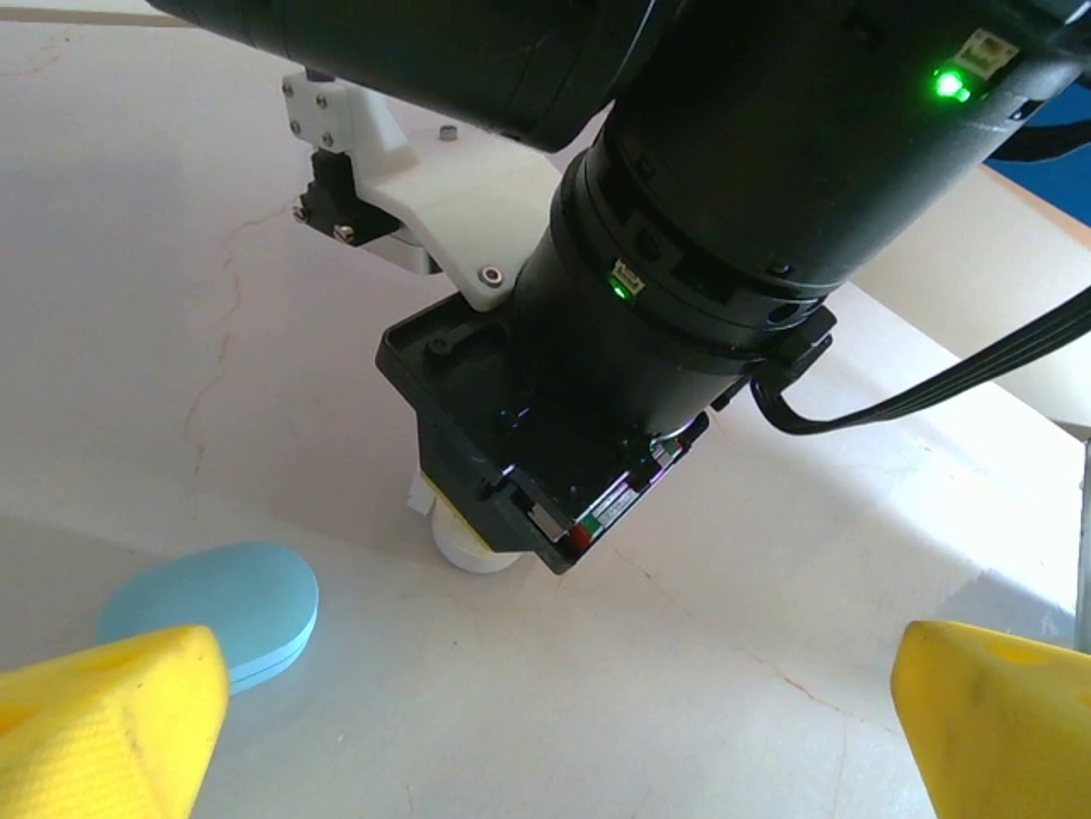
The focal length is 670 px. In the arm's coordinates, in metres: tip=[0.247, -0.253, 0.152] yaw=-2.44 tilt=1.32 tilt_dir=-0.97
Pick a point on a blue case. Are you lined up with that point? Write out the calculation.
Blue case: pixel (222, 604)
Where the gripper would land if lowered vertically: below the picture
Offset right in the picture ≈ -0.062 m
Offset up in the picture ≈ 0.060 m
Picture right, in the arm's axes = (cos(yaw), sin(yaw)) = (cos(-2.44), sin(-2.44)) = (-0.764, -0.645)
Picture up, in the arm's axes = (-sin(yaw), cos(yaw)) = (0.645, -0.764)
Move = offset right × picture right + offset up × picture up = -0.062 × (-0.764, -0.645) + 0.060 × (0.645, -0.764) = (0.086, -0.006) m
New position = tip + move = (0.247, -0.253) + (0.086, -0.006) = (0.333, -0.259) m
Length of the move = √(0.086² + (-0.006)²) = 0.086 m
Lined up (within 0.02 m)? 0.086 ≥ 0.02, so no
